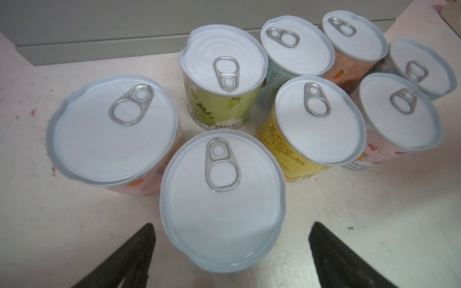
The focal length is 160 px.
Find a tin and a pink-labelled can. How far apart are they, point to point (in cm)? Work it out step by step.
Tin: at (223, 57), depth ≈ 13.6 cm
Pink-labelled can: at (399, 112), depth ≈ 14.3 cm
Difference in the image plane ≈ 16.1 cm
Depth difference = 14.3 - 13.6 = 0.7 cm
Total distance = √(difference in the image plane² + depth difference²) = √(16.1² + 0.7²) = 16.1 cm
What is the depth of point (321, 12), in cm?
22.7
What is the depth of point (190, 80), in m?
0.125
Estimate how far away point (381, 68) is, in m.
0.176
